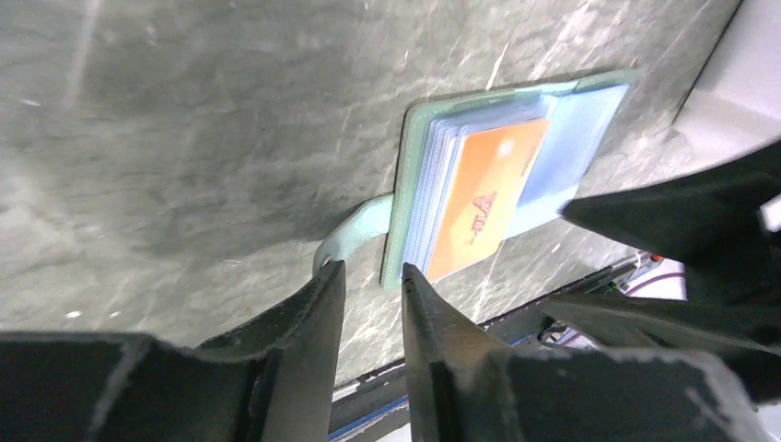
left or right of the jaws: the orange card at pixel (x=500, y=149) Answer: Right
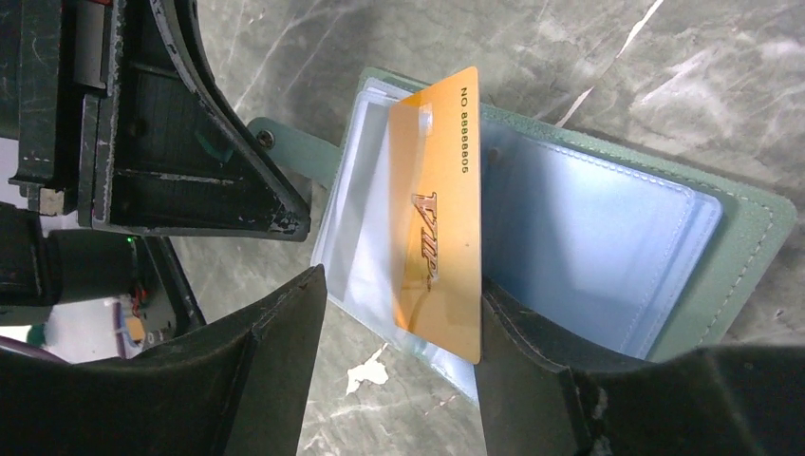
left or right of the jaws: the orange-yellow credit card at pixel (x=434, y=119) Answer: Right
